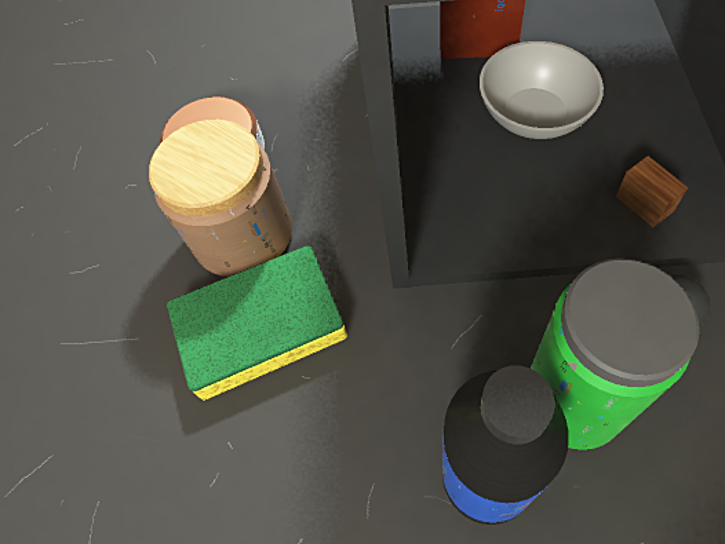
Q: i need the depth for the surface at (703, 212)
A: Approximately 47.1 centimeters
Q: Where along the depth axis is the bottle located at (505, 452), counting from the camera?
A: Approximately 27.3 centimeters
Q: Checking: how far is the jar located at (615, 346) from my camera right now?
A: Approximately 29.0 centimeters
